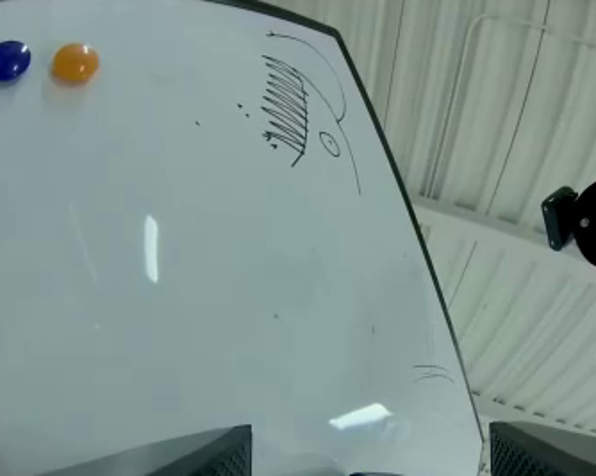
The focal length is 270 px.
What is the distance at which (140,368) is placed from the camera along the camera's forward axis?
0.459ft

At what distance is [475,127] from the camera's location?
1.21m

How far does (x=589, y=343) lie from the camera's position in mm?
1062

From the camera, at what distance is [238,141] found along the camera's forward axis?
0.771 feet

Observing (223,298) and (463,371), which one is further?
(463,371)

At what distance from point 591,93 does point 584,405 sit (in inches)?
98.21

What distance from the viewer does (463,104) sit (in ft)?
3.94

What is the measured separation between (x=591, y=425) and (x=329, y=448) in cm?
317.0

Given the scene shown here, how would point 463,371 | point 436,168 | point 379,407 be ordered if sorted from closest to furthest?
point 379,407 < point 463,371 < point 436,168

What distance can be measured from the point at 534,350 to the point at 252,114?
227.3cm

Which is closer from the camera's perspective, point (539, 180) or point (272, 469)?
point (272, 469)

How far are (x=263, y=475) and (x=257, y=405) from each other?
55mm

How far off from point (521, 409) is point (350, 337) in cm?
279.6

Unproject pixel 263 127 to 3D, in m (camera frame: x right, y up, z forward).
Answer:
(-0.035, 0.103, 0.259)

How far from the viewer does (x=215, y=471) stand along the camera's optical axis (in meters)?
0.06

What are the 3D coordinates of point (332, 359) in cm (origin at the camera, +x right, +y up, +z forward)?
(2.9, -11.5, 23.9)

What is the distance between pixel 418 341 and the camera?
376mm

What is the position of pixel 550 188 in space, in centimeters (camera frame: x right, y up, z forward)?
(129.5, 34.4, 104.6)

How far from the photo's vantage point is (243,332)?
19.0 cm

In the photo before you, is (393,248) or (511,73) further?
(511,73)

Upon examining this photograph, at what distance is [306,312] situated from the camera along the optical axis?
23.5 cm

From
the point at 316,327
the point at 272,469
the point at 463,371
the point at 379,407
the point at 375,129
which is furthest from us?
the point at 463,371

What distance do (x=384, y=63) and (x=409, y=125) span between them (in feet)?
1.23
